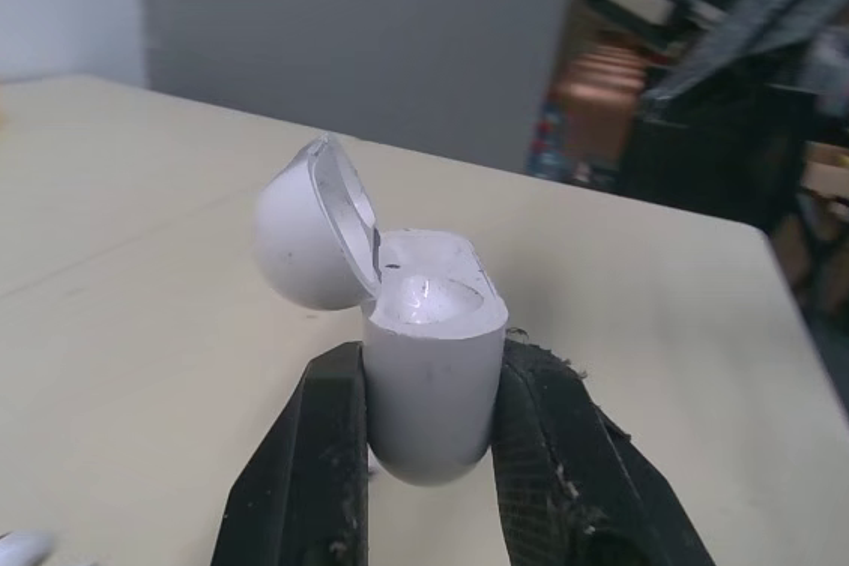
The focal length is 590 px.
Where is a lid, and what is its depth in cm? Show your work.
Pixel: (316, 236)
Opposite edges: (284, 168), (347, 306)
Size in pixels = √((347 − 284)² + (306 − 168)²) = 152 px
True size ≈ 2.1 cm
Depth = focal length × true size ÷ size in pixels = 590 × 2.1 ÷ 152 = 8.2 cm
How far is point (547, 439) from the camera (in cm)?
6.8
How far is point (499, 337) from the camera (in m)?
0.08
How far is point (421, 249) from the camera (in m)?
0.10
